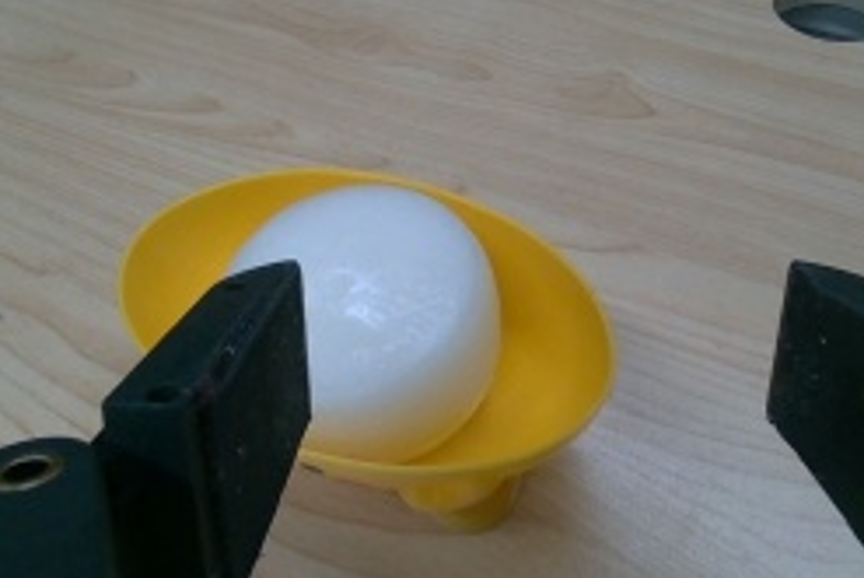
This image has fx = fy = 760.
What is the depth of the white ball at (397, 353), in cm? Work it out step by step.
Actual size ≈ 6.5 cm
Opposite edges: (329, 193), (435, 441)
Apparent size = √((435 − 329)² + (441 − 193)²) = 270 px
Distance from the camera = focal length × actual size / apparent size = 760 × 6.5 / 270 = 18.3 cm
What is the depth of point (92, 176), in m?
0.297
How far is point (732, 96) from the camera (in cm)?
28.4
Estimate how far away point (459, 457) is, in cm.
17.2
